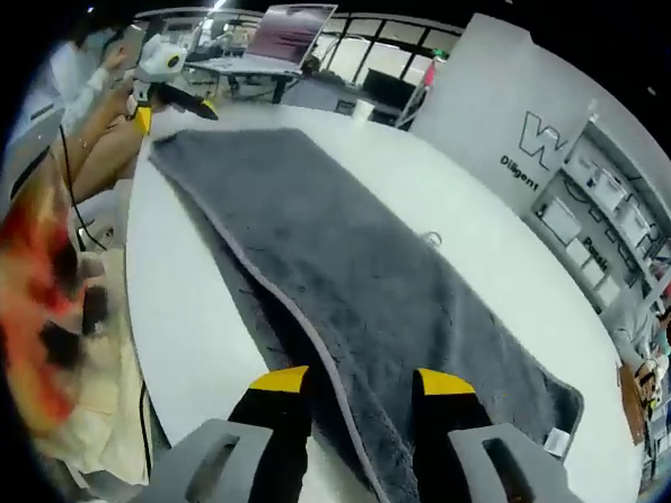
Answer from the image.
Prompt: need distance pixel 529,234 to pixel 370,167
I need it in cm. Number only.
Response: 74.4

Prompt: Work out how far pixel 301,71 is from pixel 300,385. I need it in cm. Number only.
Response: 72.7

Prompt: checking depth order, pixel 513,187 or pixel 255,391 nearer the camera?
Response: pixel 255,391

